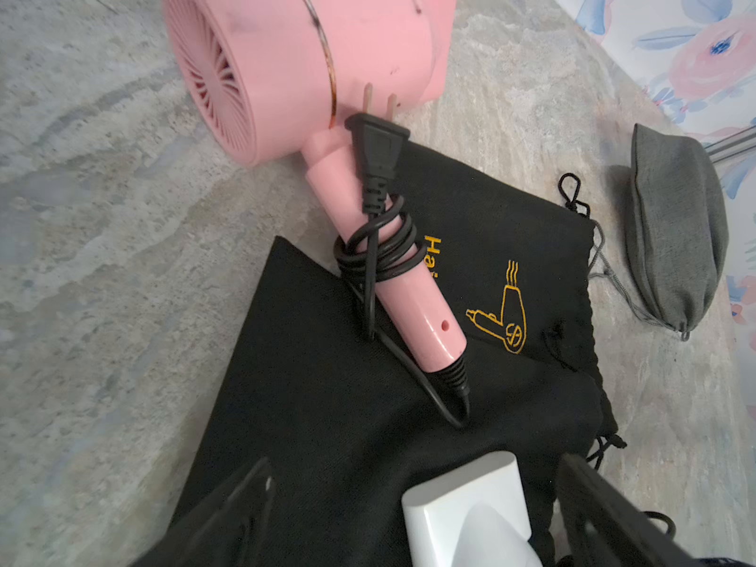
### What move in the plane perpendicular to the gripper's axis makes the tool tip face the pink hair dryer located at <286, 65> head-on?
5.0 cm to the left, then 10.5 cm up

### Q: lateral offset of the black pouch located at <509, 244> from the end effector's fingertips.
7.8 cm to the right

### The pink hair dryer located at <286, 65>: still ahead of the fingertips after they advance 5.5 cm in the direction they face?
yes

### How far ahead of the fingertips is the black pouch located at <509, 244>, measured along the gripper's pointing direction?
18.9 cm

